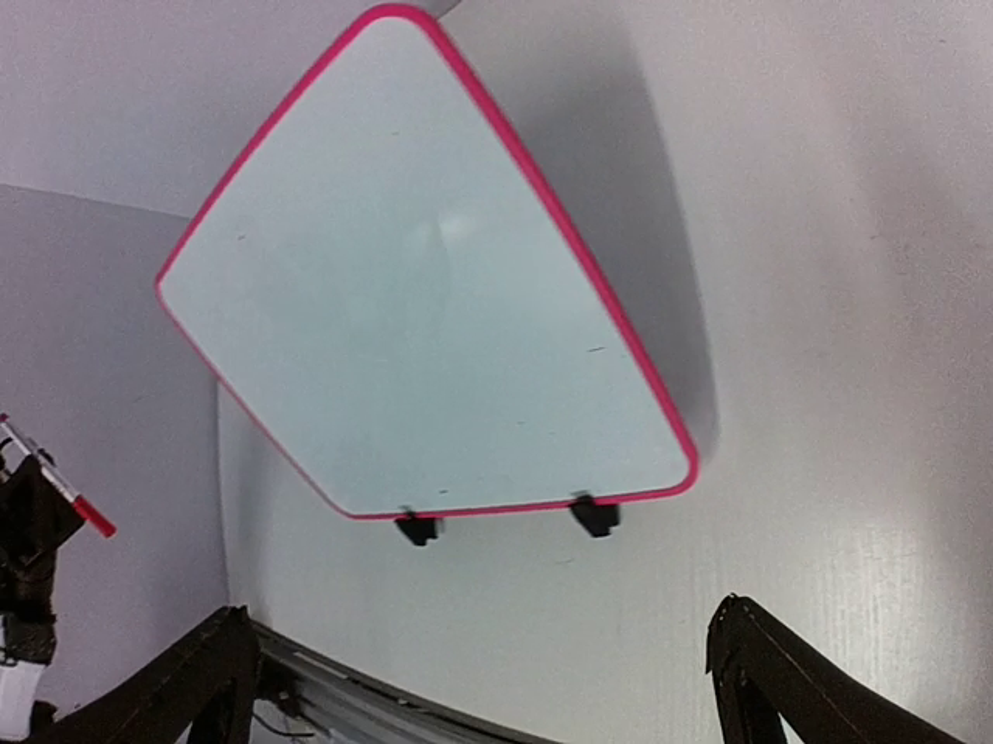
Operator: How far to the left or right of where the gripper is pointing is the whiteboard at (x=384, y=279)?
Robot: 2.0in to the left.
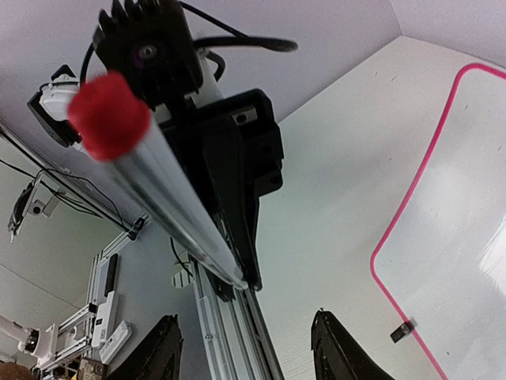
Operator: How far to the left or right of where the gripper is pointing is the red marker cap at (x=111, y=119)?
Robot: 0.7in to the left.
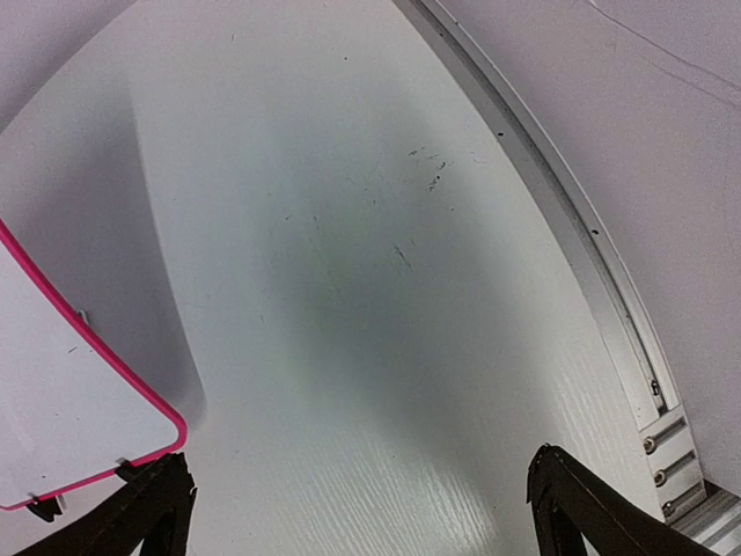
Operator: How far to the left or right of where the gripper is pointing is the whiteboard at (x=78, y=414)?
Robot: 7.6in to the left.
